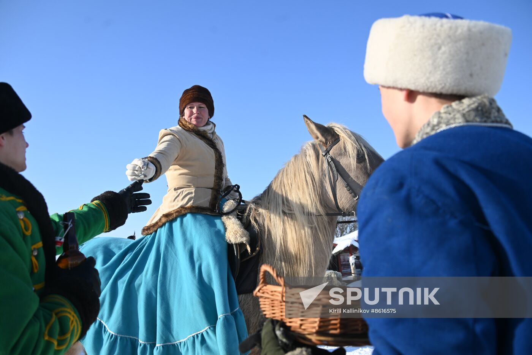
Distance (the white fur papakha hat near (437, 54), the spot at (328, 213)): 130 cm.
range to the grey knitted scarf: 101 cm.
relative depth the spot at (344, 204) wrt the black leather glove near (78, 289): 91 cm.
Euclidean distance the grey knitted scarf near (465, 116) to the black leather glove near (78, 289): 90 cm.
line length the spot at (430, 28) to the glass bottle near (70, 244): 101 cm.
